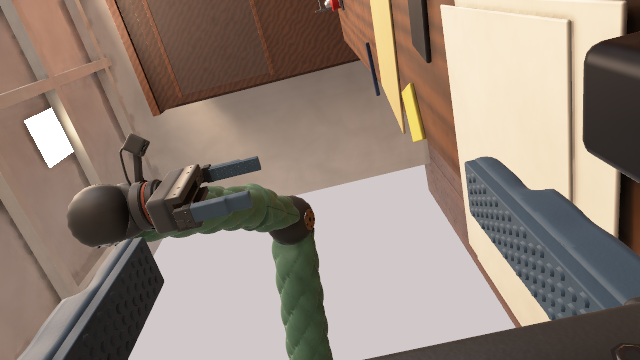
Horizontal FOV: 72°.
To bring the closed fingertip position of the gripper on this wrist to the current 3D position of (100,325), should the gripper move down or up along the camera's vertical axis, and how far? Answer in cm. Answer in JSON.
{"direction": "down", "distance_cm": 2.3}

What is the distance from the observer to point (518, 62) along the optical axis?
30.7 centimetres

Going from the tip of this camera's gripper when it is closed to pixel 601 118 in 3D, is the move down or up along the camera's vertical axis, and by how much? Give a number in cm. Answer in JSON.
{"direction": "up", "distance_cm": 3.9}

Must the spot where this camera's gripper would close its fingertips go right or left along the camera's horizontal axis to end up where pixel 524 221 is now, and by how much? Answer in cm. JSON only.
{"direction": "right", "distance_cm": 5.4}

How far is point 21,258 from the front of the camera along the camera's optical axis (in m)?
2.712

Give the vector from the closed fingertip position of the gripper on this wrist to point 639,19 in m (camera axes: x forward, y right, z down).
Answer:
(0.049, 0.151, -0.089)

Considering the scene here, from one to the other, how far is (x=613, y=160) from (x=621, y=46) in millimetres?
43

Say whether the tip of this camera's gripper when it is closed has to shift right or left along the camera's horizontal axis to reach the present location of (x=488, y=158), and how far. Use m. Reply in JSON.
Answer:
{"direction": "right", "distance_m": 0.058}

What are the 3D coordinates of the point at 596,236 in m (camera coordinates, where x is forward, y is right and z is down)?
(0.094, 0.059, 0.012)

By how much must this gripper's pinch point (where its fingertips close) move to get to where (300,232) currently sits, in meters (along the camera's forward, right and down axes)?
(0.851, -0.040, 0.105)

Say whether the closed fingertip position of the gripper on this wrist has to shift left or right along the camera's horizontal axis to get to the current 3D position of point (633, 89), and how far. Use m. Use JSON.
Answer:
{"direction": "right", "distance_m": 0.112}

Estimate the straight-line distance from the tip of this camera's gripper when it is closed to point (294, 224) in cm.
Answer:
84.7

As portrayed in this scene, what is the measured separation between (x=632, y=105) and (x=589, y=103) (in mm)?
25

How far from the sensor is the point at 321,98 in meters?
4.461

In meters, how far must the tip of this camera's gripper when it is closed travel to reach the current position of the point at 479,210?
0.057

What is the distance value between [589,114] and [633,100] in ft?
0.091

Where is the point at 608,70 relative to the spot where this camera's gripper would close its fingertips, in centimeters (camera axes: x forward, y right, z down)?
(0.9, 11.0, -5.5)

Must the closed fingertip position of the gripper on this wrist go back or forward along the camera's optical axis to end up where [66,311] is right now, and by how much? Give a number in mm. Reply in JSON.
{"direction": "back", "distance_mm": 35}

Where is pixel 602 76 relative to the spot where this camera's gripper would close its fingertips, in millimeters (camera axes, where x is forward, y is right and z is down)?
(13, 111, -54)

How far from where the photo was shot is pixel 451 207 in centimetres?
430.0
